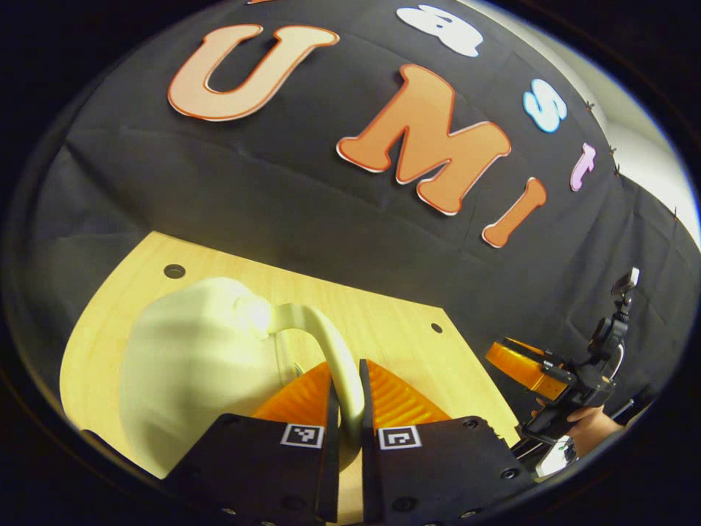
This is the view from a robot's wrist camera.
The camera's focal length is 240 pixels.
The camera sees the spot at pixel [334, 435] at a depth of 2.4 inches.
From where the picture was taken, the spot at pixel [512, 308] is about 38.3 inches away.
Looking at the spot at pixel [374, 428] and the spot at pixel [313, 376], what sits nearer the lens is the spot at pixel [374, 428].
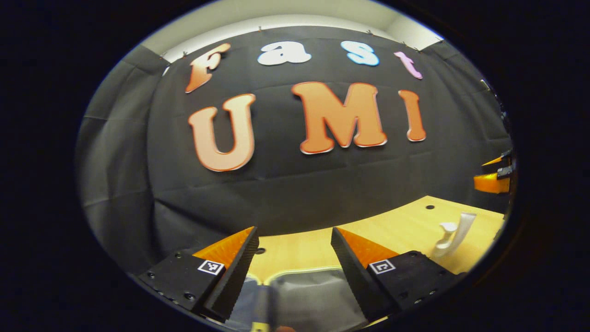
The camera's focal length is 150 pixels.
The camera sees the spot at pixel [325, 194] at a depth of 24.0 inches.
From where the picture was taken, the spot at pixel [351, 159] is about 22.8 inches away.
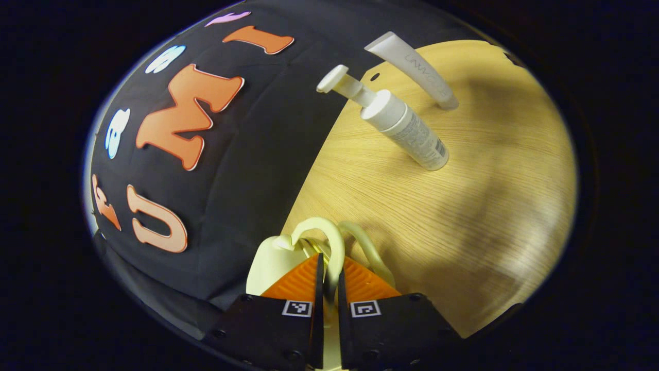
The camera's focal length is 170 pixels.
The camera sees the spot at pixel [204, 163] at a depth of 18.6 inches.
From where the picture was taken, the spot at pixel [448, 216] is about 6.7 inches away.
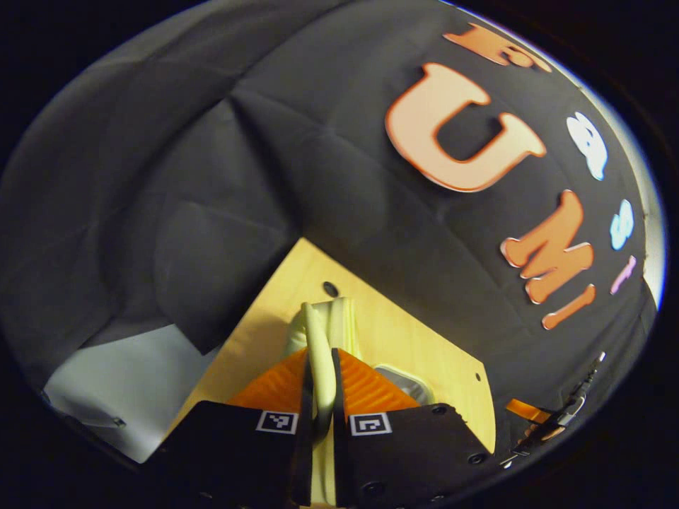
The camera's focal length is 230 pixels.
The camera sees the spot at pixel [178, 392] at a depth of 20.6 inches.
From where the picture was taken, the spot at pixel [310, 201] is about 25.2 inches away.
